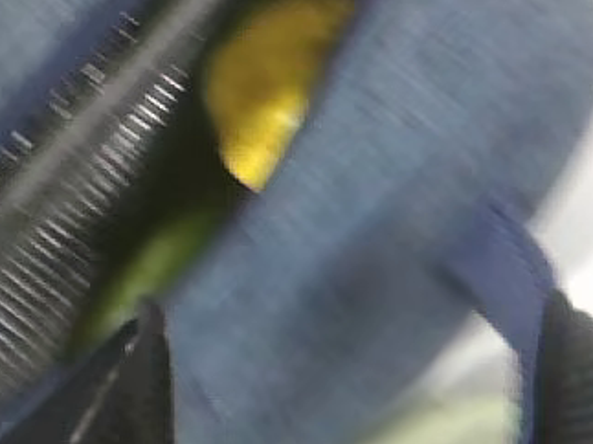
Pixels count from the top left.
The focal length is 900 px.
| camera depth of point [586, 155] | 31.3 centimeters |
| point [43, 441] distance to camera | 9.0 centimeters |
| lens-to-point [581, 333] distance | 10.7 centimeters |
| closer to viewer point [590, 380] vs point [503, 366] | Point [590, 380] |
